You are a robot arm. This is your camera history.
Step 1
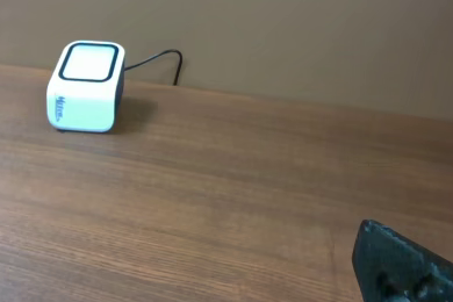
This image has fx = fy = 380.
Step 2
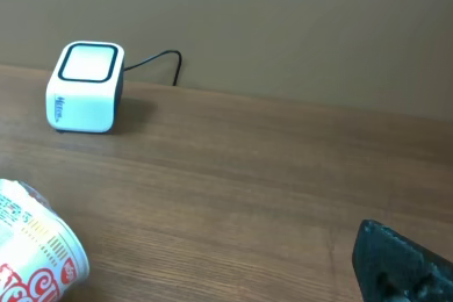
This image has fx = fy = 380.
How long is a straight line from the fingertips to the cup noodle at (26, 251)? 0.166 m
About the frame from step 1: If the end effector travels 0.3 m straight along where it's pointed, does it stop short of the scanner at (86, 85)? yes
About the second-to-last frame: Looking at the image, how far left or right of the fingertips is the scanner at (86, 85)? 0.113 m left
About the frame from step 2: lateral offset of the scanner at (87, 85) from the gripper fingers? 0.112 m left
